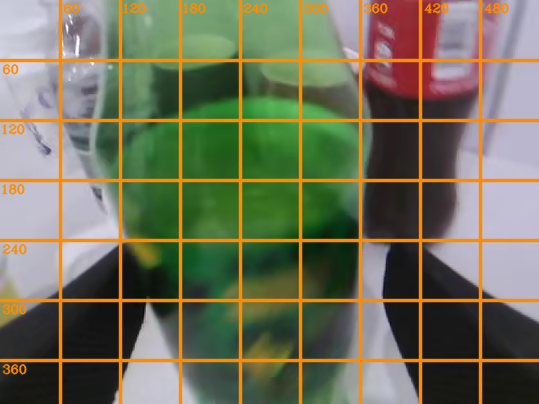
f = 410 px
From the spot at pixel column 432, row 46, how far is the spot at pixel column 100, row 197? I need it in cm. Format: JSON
{"value_cm": 23.7}
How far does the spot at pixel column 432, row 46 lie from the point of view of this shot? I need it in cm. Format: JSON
{"value_cm": 18.3}
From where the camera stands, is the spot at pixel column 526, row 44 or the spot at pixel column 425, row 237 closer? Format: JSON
{"value": "spot at pixel column 425, row 237"}
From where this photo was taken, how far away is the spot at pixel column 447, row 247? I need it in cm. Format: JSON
{"value_cm": 25.5}
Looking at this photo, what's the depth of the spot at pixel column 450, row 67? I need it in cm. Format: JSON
{"value_cm": 18.5}
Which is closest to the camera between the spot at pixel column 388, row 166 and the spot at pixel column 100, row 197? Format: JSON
{"value": "spot at pixel column 388, row 166"}
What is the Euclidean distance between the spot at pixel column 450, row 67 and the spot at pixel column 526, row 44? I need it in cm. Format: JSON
{"value_cm": 14.3}
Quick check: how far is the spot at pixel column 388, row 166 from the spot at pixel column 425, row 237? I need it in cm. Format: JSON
{"value_cm": 4.7}
